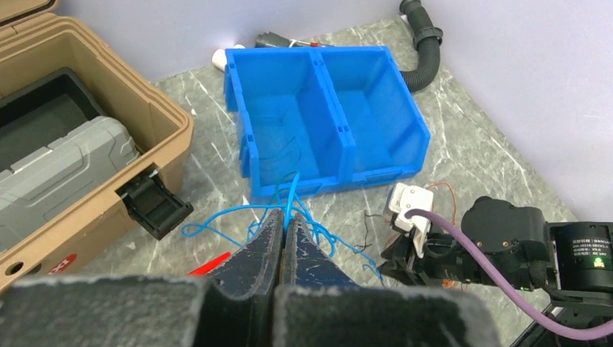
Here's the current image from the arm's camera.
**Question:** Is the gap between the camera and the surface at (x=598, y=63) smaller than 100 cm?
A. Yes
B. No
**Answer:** A

